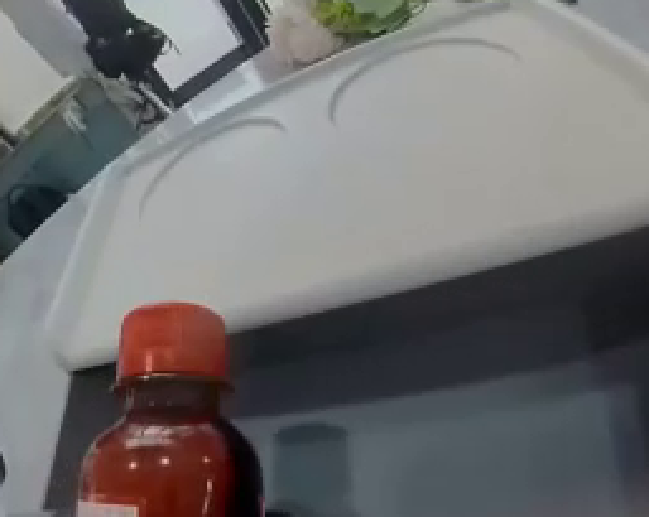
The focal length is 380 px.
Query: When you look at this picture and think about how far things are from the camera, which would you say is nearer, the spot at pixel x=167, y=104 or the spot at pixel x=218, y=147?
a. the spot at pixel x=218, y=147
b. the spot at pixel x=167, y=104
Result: a.
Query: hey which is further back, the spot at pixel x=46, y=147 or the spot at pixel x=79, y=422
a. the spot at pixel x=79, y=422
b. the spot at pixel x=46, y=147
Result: b.
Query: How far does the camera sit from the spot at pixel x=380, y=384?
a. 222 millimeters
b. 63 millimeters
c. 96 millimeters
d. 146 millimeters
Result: d.
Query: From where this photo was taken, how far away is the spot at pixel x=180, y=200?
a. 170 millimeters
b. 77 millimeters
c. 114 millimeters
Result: a.
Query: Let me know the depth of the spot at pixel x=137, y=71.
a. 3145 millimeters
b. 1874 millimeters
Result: b.
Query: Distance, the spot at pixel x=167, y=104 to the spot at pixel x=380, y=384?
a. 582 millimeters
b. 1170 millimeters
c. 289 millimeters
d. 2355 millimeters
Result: d.
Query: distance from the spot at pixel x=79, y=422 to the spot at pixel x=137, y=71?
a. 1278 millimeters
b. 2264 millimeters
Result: b.
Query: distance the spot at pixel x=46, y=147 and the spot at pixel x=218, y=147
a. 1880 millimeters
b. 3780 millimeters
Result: a.
